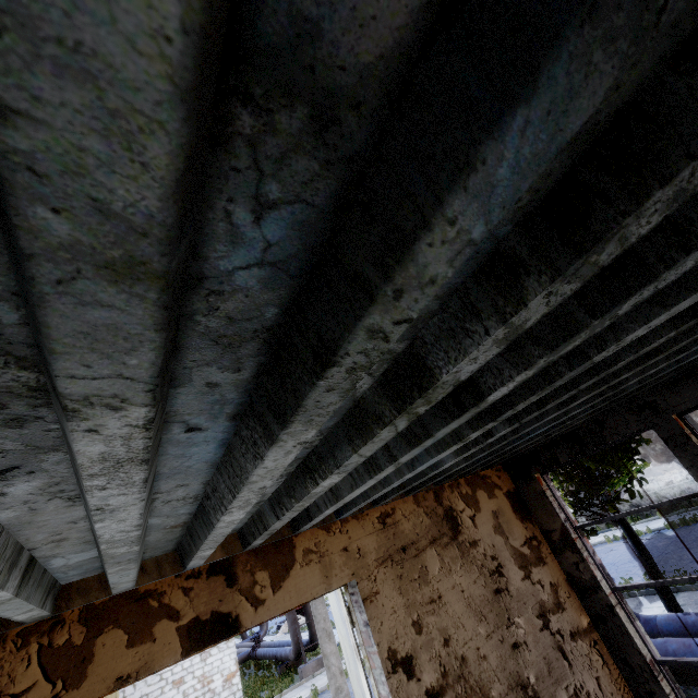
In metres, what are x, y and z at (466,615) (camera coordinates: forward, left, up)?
(4.04, -1.36, -3.09)

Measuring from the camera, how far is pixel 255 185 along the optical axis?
60cm

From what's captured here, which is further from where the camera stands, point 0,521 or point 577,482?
point 577,482

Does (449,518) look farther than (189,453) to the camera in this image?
Yes

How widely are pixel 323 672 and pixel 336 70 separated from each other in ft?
78.8

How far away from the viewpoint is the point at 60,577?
2438 millimetres

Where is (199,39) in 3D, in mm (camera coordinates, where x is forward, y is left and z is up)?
(307, 132, 272)

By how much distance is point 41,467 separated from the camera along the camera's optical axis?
113 centimetres

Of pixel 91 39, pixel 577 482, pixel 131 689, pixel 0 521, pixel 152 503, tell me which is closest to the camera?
pixel 91 39

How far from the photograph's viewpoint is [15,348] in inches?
27.9

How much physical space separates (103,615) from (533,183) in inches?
157

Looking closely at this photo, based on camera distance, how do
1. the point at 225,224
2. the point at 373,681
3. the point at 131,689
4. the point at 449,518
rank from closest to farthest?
the point at 225,224 < the point at 373,681 < the point at 449,518 < the point at 131,689

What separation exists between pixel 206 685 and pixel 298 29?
23093 millimetres

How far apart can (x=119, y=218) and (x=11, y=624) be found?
3652 mm

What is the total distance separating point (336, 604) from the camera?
4836 millimetres

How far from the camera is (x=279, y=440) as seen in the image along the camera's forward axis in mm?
1188

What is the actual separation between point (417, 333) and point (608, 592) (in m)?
5.64

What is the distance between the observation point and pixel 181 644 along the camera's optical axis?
2875 millimetres

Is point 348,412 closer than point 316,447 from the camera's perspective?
Yes

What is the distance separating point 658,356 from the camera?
7.77 ft

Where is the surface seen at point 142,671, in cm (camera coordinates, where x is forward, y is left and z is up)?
(269, 159, -249)

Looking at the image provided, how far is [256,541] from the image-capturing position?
315cm

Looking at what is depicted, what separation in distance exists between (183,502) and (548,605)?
5072mm
